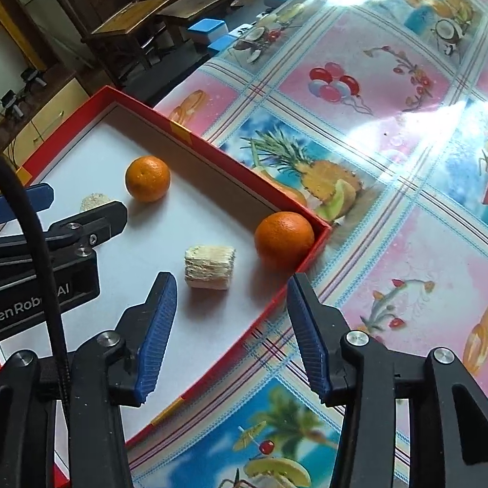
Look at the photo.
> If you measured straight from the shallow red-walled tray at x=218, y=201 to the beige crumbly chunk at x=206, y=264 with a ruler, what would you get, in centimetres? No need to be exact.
6 cm.
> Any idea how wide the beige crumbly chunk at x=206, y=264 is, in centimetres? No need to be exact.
3 cm.
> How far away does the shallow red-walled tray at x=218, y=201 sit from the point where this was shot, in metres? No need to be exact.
0.21 m.
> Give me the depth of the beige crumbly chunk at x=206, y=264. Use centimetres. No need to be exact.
17 cm.
